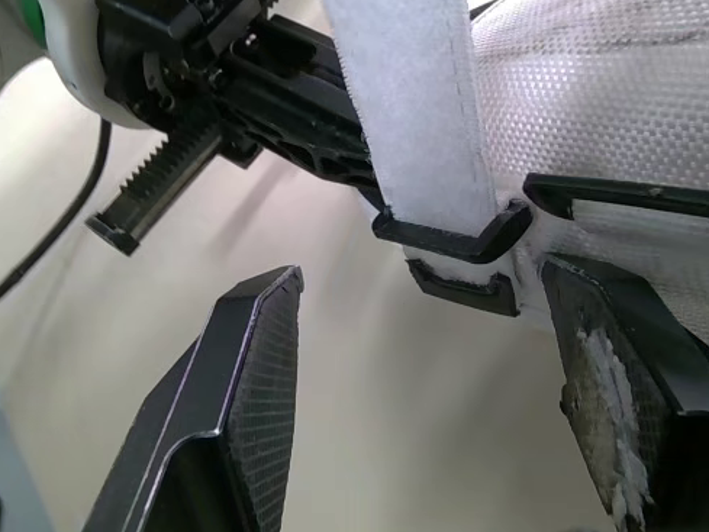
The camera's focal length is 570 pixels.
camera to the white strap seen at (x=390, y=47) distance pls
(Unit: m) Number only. 0.080
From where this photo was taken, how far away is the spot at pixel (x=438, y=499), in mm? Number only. 120
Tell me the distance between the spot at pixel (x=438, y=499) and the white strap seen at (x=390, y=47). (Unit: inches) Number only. 3.6
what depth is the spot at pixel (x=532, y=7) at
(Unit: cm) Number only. 9.4
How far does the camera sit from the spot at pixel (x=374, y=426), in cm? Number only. 13.7
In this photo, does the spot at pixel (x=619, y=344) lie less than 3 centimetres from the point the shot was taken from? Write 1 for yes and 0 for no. 0
